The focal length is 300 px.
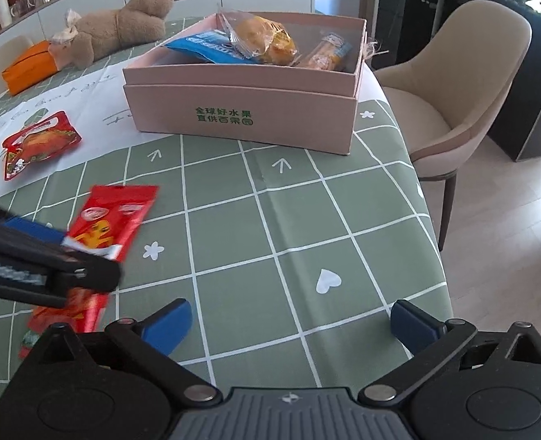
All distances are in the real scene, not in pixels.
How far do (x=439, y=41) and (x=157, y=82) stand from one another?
99.3 cm

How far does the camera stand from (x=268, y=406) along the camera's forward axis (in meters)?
0.05

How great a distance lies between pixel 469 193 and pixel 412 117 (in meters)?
0.65

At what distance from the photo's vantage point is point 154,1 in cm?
43.8

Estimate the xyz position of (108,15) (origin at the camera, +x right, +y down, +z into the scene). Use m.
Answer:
(-0.315, -0.389, 0.424)

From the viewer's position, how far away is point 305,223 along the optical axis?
0.19 metres

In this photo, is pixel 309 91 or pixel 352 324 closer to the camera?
pixel 352 324

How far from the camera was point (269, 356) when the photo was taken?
138mm

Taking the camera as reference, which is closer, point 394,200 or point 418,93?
point 394,200

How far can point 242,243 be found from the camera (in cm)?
18.1

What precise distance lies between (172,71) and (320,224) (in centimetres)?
16.2

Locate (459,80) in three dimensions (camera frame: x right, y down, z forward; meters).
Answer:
(0.564, -0.431, 0.726)

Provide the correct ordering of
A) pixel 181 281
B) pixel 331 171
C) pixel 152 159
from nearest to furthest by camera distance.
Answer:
pixel 181 281 → pixel 331 171 → pixel 152 159

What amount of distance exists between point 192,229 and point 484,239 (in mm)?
1301

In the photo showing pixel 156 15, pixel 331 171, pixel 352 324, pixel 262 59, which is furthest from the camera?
pixel 156 15

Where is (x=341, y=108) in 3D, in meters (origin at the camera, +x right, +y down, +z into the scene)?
(0.048, -0.077, 0.198)

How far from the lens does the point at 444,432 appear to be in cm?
3.7

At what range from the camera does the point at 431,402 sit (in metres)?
0.05

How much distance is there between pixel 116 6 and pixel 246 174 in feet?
4.36

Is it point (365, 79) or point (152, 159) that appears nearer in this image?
point (152, 159)

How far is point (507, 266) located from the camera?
0.98 metres

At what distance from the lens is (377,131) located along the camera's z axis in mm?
245

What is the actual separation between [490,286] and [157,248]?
1.21 m
